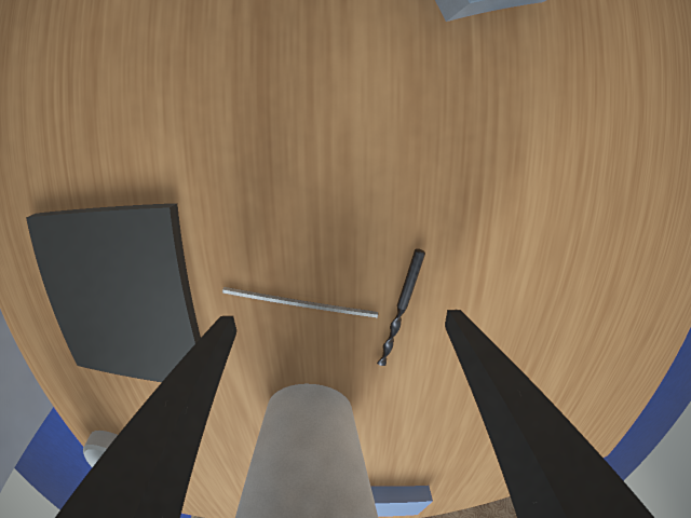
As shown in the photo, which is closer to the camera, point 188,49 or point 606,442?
point 188,49

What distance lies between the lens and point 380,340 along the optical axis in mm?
156

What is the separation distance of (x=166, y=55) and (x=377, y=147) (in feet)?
0.32

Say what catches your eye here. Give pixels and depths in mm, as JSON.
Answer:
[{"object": "block", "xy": [401, 500], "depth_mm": 212}, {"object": "cup", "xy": [308, 460], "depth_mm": 115}, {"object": "tile", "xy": [118, 286], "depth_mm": 127}]

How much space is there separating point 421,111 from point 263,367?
14.5 cm

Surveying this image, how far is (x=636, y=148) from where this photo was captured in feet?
0.39

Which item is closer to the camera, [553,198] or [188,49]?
[188,49]

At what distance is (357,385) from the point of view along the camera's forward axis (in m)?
0.17

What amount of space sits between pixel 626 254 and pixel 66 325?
351 mm

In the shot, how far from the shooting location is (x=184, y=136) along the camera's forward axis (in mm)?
111

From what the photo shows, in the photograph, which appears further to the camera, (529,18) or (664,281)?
(664,281)

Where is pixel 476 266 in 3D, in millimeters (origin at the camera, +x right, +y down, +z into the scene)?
(63, 3, 142)

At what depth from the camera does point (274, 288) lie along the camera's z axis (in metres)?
0.14

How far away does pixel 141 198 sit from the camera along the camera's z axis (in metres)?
0.12

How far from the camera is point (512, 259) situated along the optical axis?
14.2 centimetres

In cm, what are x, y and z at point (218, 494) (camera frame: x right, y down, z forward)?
(-12.1, 22.4, 22.6)

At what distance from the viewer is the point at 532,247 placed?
0.461 feet

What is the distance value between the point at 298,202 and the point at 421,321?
0.08 metres
